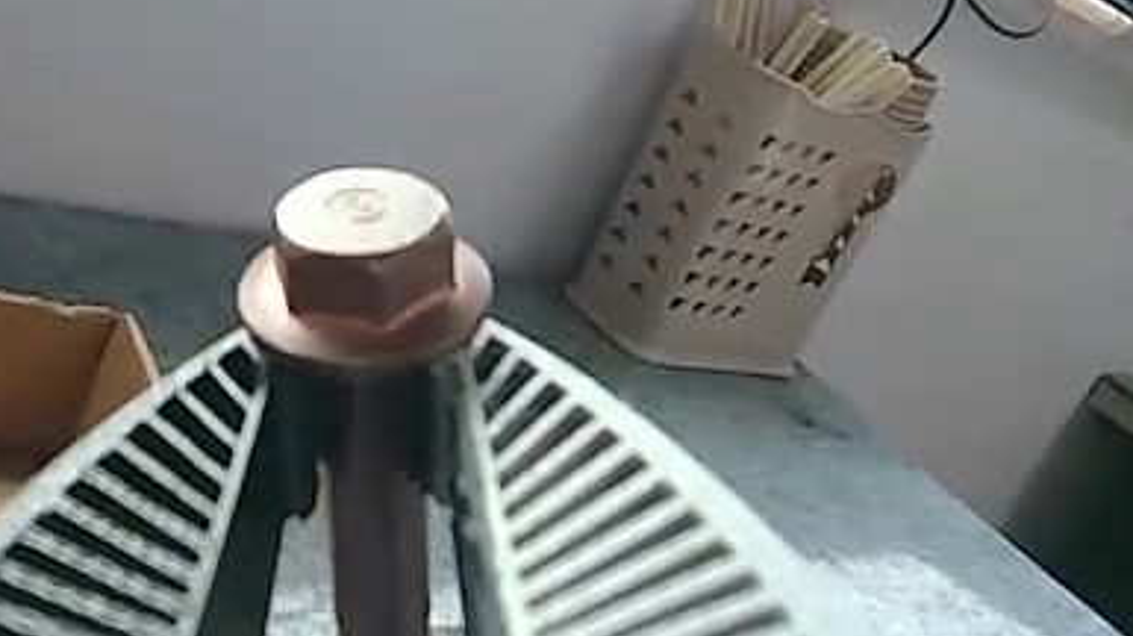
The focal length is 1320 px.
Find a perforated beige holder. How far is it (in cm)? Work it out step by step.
Pixel: (754, 192)
Edge pixels: (634, 168), (842, 271)
Apparent span = sqrt((842 - 634)**2 + (271 - 168)**2) = 232 px
True span ~ 11.6 cm
Distance from the camera = focal length * true span / apparent span = 1320 * 11.6 / 232 = 66.0 cm
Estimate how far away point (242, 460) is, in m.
0.105
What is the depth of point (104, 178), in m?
0.544
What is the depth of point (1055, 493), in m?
1.017
